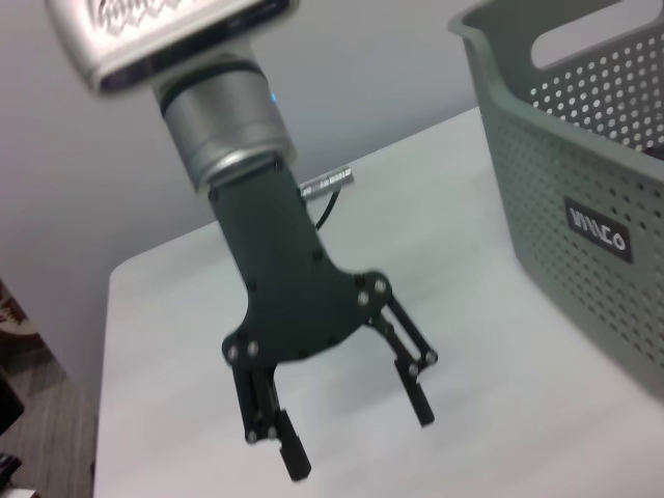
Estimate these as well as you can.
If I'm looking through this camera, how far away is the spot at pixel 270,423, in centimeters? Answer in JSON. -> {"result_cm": 31.4}
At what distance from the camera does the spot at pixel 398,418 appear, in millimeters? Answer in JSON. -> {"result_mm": 408}
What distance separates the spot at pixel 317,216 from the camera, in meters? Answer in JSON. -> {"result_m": 0.697}
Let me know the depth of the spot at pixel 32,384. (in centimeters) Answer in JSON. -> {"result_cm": 212.7}
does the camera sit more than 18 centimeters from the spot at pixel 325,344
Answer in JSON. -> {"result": true}
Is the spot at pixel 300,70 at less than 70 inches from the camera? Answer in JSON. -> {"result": true}
